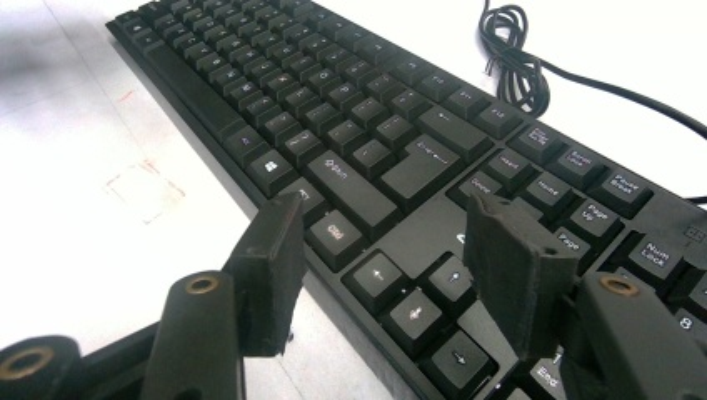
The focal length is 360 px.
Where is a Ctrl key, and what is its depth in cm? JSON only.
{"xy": [337, 242], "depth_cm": 14.0}
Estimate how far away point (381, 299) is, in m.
0.127
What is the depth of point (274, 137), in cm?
17.8
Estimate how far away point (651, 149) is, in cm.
18.6
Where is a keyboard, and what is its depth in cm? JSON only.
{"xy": [332, 120], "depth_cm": 18.1}
